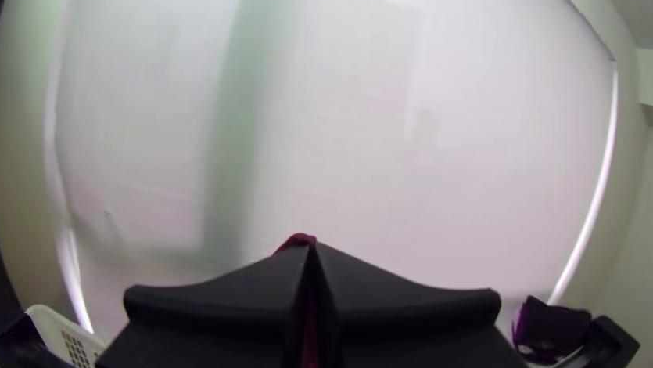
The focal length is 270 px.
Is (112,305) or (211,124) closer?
(211,124)

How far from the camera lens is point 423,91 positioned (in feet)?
1.70

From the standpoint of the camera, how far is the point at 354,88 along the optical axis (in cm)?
50.1

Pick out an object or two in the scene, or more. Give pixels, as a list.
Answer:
- red t-shirt [296,240]

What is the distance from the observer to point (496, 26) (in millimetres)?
489

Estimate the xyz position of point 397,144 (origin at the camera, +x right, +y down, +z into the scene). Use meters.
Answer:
(0.148, -0.081, 0.542)

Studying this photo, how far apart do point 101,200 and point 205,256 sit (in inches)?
11.75

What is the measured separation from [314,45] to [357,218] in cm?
36.6

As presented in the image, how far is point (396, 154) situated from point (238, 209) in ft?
1.14

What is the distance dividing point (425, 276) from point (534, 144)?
0.49 metres

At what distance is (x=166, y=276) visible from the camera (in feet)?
1.80

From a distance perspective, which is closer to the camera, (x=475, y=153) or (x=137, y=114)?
(x=137, y=114)

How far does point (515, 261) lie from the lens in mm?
694

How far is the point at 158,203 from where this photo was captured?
50.4 centimetres

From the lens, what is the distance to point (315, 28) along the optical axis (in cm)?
45.8

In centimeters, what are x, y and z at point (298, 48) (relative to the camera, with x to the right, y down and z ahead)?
(-5.1, -25.7, 46.5)

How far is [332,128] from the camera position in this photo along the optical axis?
517 millimetres
